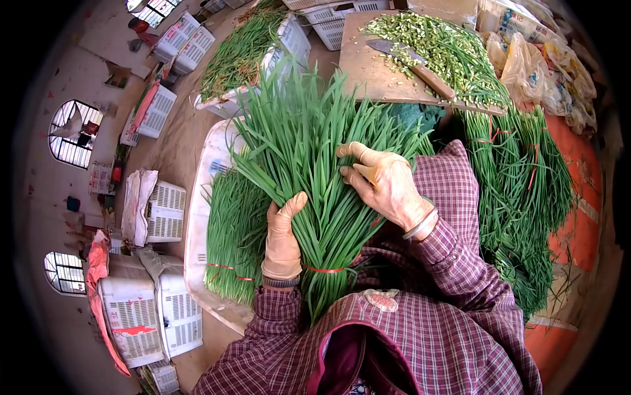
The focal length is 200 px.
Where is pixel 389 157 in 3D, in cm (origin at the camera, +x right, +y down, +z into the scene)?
(8.5, -5.1, 23.9)

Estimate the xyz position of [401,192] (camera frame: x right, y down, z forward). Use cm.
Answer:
(9.9, -0.8, 23.5)

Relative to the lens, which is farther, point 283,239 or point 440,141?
point 440,141

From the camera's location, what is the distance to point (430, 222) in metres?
0.231

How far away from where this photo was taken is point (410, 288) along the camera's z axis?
0.324 meters

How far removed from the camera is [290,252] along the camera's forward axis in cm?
31.0

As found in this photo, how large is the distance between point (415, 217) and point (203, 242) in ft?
2.436

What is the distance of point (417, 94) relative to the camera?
0.368 metres

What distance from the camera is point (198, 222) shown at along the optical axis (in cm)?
66.2

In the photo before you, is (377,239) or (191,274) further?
(191,274)

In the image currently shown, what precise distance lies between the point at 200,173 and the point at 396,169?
70.1cm

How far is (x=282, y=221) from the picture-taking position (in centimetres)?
29.5

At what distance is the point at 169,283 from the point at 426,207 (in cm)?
117.9

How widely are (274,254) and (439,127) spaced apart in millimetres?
658

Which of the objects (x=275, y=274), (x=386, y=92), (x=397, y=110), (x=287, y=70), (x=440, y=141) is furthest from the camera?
(x=287, y=70)

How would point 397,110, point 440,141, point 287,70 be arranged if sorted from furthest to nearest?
point 287,70, point 440,141, point 397,110

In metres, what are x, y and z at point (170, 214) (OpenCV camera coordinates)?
(-1.005, 0.106, 1.078)

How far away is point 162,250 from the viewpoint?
1.079 m

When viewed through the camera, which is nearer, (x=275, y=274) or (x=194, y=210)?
(x=275, y=274)

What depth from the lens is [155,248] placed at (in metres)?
1.041

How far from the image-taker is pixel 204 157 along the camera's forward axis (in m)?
0.672

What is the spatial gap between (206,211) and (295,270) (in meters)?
0.550

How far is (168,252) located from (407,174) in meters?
1.567
